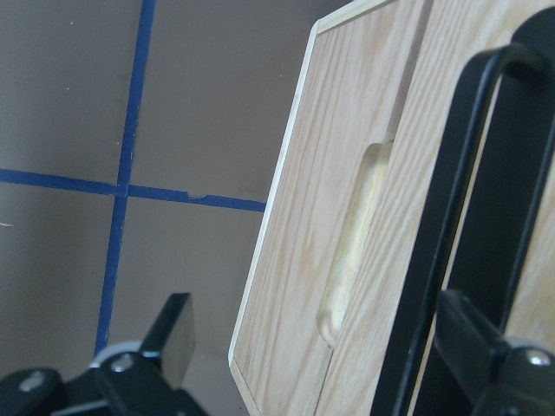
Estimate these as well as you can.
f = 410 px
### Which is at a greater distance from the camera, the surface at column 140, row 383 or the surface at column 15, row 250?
the surface at column 15, row 250

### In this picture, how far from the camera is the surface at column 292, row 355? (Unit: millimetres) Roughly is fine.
about 280 millimeters

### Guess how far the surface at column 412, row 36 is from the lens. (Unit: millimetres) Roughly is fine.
about 224 millimeters

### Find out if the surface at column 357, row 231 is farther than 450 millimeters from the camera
no

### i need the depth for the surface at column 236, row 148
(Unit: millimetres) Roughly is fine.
about 365 millimeters

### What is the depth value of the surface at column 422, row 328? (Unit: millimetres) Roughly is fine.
about 143 millimeters

